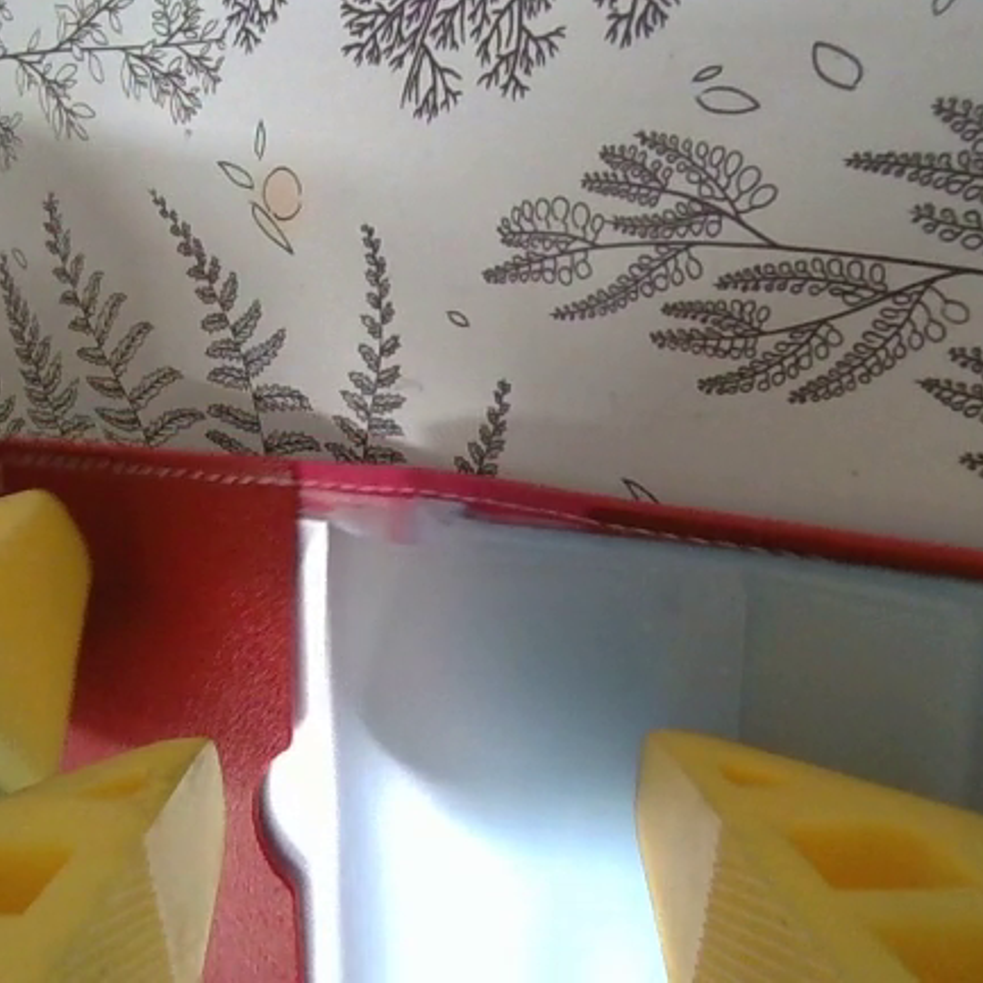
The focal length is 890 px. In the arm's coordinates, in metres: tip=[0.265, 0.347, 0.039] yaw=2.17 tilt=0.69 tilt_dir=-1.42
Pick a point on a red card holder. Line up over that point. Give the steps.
Red card holder: at (189, 654)
Going straight down, the gripper lands at: (529, 702)
Error right in the picture ≈ -0.062 m
Error up in the picture ≈ -0.007 m, ignoring height (the point only appears above the landing spot because of the viewpoint)
Picture right, in the arm's axes = (cos(yaw), sin(yaw)) = (cos(2.17), sin(2.17)) = (-0.564, 0.826)
Picture up, in the arm's axes = (-sin(yaw), cos(yaw)) = (-0.826, -0.564)
Move = error right * picture right + error up * picture up = -0.062 * (-0.564, 0.826) + (-0.007) * (-0.826, -0.564) = (0.041, -0.047) m
New position = tip + move = (0.265, 0.347) + (0.041, -0.047) = (0.306, 0.300) m
Distance to move = sqrt(0.041^2 + (-0.047)^2) = 0.062 m
Lined up before the move (within 0.02 m)? 0.062 >= 0.02, so no
